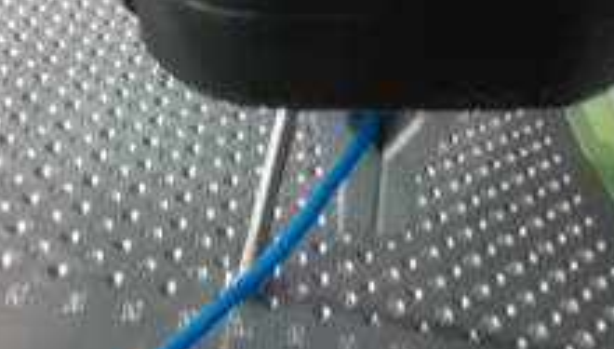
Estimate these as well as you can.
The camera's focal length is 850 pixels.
From where the picture was taken, the surface at (160, 227) is about 34.6 cm away.
Comparing the surface at (90, 347) and the surface at (216, 132), the more distant object is the surface at (216, 132).
Of the pair the surface at (545, 247) and the surface at (26, 305), the one farther out is the surface at (545, 247).
Measured from the camera, the surface at (341, 263) is 35.5 cm away.
